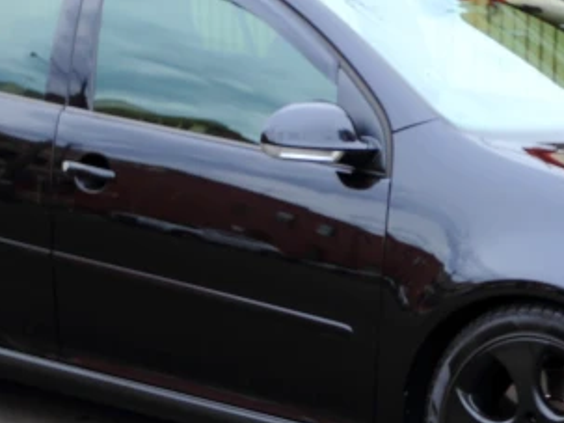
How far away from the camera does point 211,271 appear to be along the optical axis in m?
4.89

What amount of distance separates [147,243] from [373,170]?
2.55 ft

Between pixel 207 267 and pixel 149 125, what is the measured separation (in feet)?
1.58

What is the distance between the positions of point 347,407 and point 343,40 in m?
1.02

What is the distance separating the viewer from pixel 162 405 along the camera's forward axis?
5116mm

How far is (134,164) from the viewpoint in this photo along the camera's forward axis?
5.05 m

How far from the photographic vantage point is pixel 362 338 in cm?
462

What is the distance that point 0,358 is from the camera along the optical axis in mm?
5530

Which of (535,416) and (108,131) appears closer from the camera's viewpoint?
(535,416)

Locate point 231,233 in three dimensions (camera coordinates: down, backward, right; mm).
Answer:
(63, -4830, -141)

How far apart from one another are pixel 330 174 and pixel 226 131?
15.8 inches

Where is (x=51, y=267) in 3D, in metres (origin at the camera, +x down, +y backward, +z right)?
(0.17, -5.28, -0.70)

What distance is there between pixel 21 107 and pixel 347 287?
52.6 inches

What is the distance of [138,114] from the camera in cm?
512

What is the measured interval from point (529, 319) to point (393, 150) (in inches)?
24.9

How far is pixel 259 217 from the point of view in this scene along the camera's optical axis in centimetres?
477

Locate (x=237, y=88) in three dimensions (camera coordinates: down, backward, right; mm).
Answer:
(-355, -4962, -128)

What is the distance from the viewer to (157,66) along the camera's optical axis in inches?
202

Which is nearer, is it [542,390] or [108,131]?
[542,390]

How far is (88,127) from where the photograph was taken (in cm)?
518
